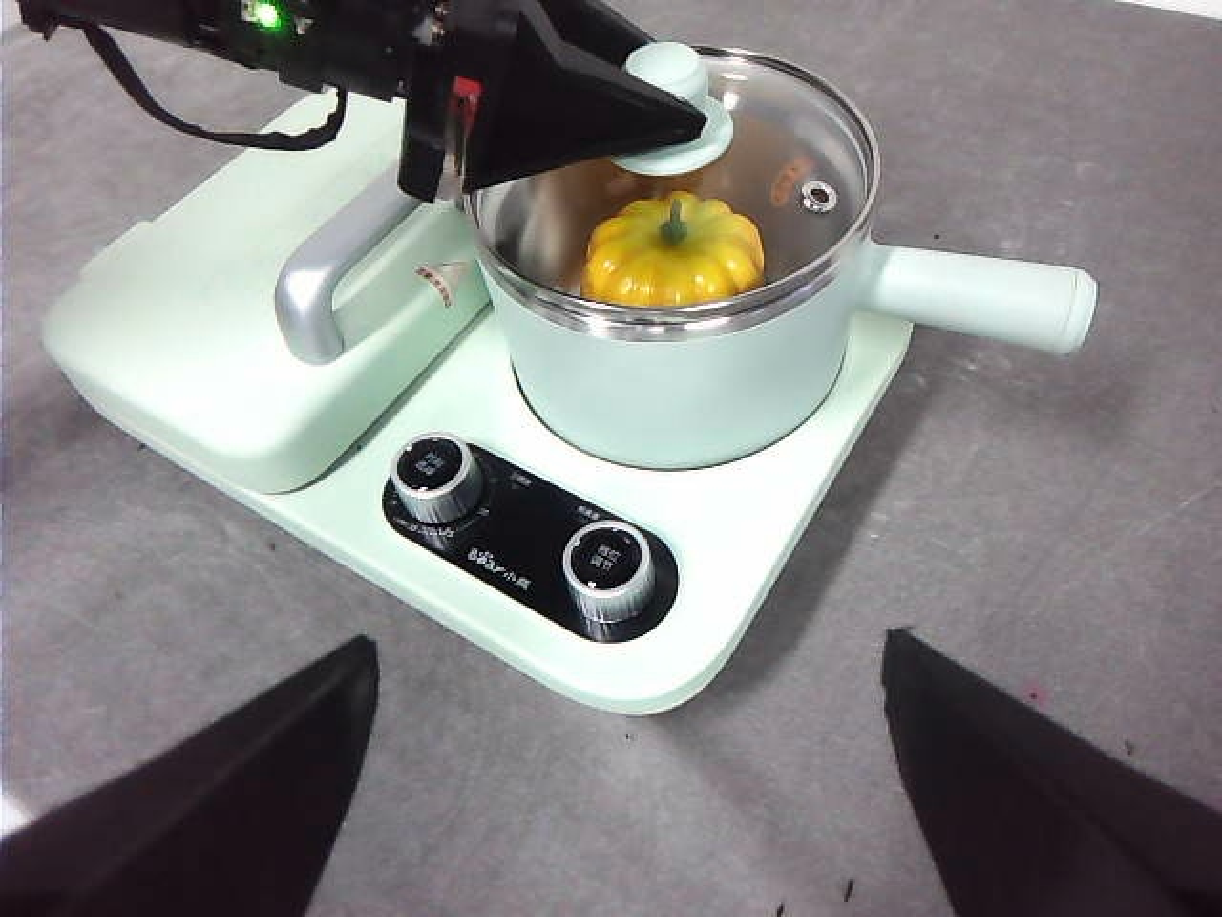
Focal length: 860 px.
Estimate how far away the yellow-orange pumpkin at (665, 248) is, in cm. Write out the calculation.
Real span ~ 7.5 cm
Edge pixels: (587, 248), (762, 248)
Apparent span = 762 - 587 = 175 px
Distance from the camera = focal length * real span / apparent span = 860 * 7.5 / 175 = 36.9 cm
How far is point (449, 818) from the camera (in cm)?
33.9
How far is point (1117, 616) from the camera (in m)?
0.36
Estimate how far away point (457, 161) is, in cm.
30.8
